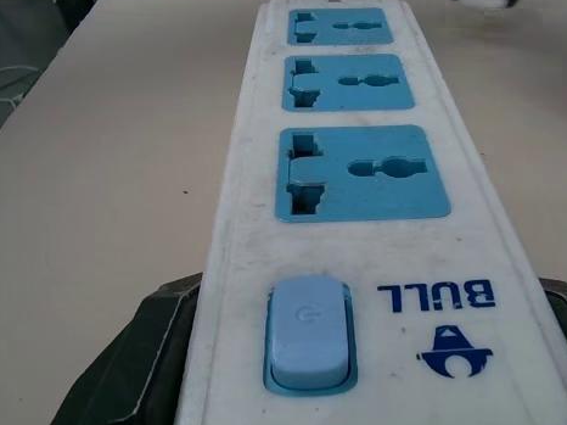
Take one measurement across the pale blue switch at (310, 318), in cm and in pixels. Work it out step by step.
Physical size ≈ 1.7 cm
Opposite edges: (310, 275), (310, 395)
Size in pixels = 395 - 275 = 120 px
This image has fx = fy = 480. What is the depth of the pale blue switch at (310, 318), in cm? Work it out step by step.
Depth = focal length * physical size / size in pixels = 480 * 1.7 / 120 = 6.8 cm
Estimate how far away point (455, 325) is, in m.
0.068
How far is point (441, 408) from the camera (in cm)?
6.0
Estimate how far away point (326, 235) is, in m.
0.082
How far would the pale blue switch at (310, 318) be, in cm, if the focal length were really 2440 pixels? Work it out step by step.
Depth = focal length * physical size / size in pixels = 2440 * 1.7 / 120 = 34.6 cm
